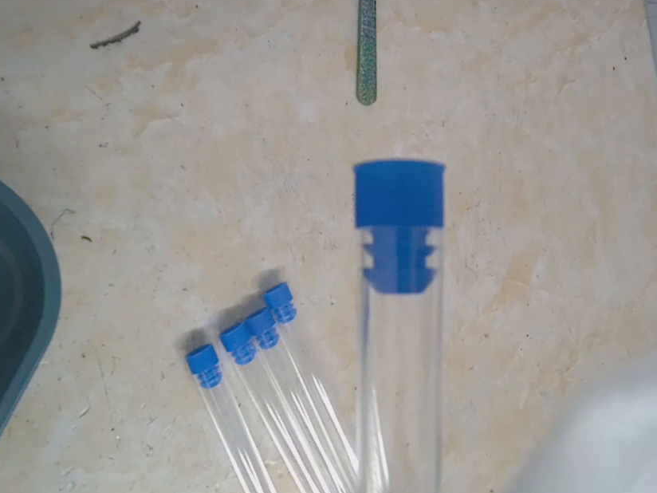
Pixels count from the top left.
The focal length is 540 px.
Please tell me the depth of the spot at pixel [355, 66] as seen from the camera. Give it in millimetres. roughly 367 millimetres
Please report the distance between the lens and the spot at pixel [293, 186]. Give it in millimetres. roughly 342 millimetres
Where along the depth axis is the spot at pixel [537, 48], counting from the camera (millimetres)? roughly 452 millimetres
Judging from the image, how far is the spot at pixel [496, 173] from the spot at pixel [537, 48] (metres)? roughly 0.123 metres
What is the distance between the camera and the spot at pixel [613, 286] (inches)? roughly 18.8 inches
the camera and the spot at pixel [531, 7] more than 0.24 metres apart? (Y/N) Y
